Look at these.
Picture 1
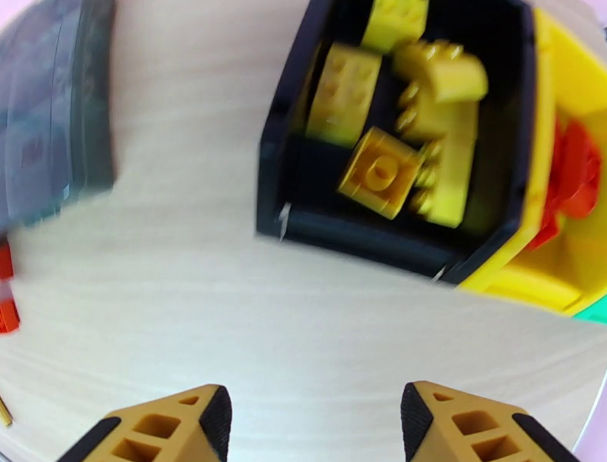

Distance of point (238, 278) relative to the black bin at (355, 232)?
Around 8.7 cm, point to point.
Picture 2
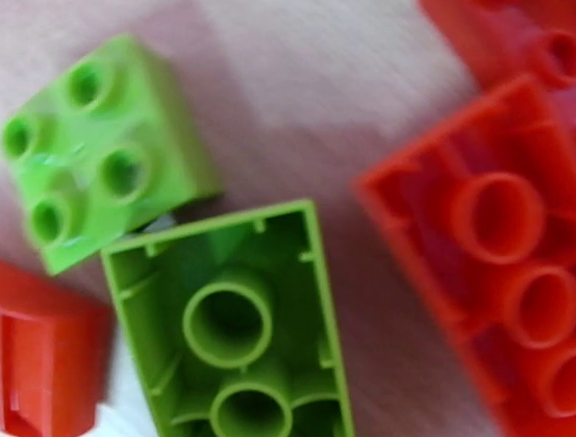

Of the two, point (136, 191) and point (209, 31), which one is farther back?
Point (209, 31), by depth.
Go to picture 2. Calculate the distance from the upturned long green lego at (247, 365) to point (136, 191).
Around 3.2 cm, point to point.
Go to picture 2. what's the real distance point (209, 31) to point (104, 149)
The distance is about 3.4 cm.
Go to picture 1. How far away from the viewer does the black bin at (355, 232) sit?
15.8 cm or so.
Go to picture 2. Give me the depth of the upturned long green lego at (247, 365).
About 6.7 cm from the camera.
